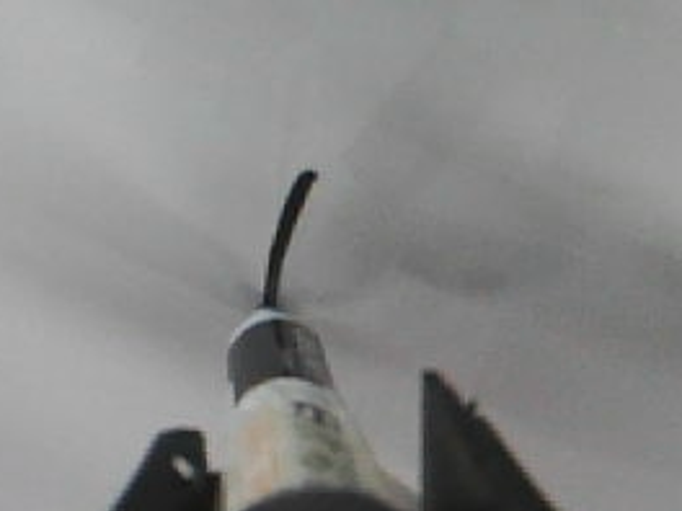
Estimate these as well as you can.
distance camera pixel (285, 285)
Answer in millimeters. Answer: In camera coordinates, pixel (285, 285) has a depth of 216 millimeters.
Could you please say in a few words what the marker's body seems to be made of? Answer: Most likely plastic
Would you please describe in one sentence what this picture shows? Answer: A gripper is holding a black-and-white marker against a pale grey surface, with a short, curved black line running from its tip.
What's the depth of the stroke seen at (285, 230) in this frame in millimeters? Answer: The stroke seen at (285, 230) lies at roughly 204 millimeters from the camera.
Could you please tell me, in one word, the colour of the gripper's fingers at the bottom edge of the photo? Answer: Black
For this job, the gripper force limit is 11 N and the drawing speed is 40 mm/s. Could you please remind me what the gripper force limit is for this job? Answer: The gripper force limit is 11 N.
